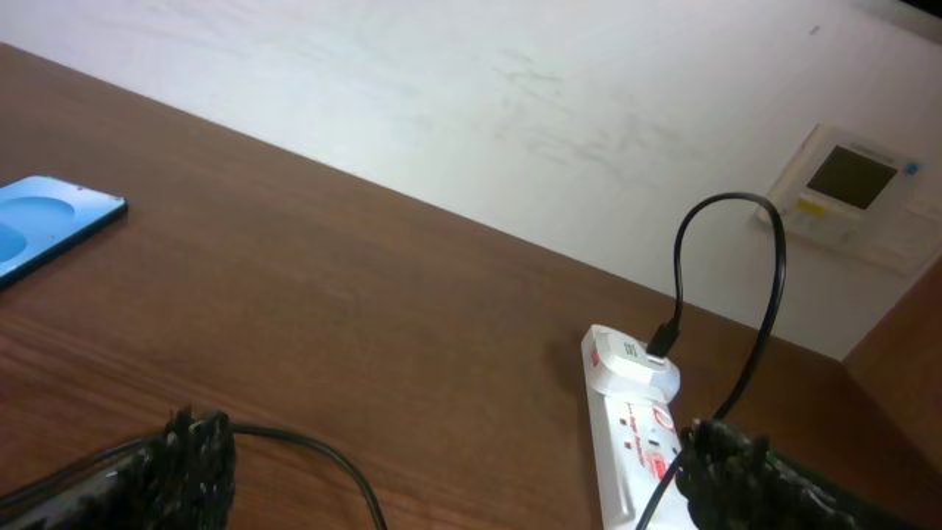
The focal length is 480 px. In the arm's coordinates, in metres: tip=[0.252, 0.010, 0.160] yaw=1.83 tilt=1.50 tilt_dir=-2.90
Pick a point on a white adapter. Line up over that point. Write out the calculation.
White adapter: at (633, 380)
Where the gripper would land: below the picture
Offset right in the picture: about 0.175 m
Offset up in the picture: about 0.210 m
Picture right, in the arm's axes = (cos(yaw), sin(yaw)) = (cos(1.83), sin(1.83)) = (-0.256, 0.967)
Picture up, in the arm's axes = (-sin(yaw), cos(yaw)) = (-0.967, -0.256)
Move = offset right * picture right + offset up * picture up = 0.175 * (-0.256, 0.967) + 0.210 * (-0.967, -0.256) = (-0.248, 0.115) m
New position = tip + move = (0.252, 0.010) + (-0.248, 0.115) = (0.004, 0.125) m
Distance to move = sqrt((-0.248)^2 + 0.115^2) = 0.273 m
Already lined up (within 0.02 m)? 0.273 >= 0.02, so no
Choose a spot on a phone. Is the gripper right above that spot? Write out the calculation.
Phone: at (53, 212)
Where the gripper would land: below the picture
Offset right in the picture: about -0.272 m
Offset up in the picture: about 0.254 m
Picture right, in the arm's axes = (cos(yaw), sin(yaw)) = (cos(1.83), sin(1.83)) = (-0.256, 0.967)
Picture up, in the arm's axes = (-sin(yaw), cos(yaw)) = (-0.967, -0.256)
Move = offset right * picture right + offset up * picture up = -0.272 * (-0.256, 0.967) + 0.254 * (-0.967, -0.256) = (-0.176, -0.328) m
New position = tip + move = (0.252, 0.010) + (-0.176, -0.328) = (0.076, -0.318) m
Distance to move = sqrt((-0.176)^2 + (-0.328)^2) = 0.372 m
Lined up (within 0.02 m)? 0.372 >= 0.02, so no
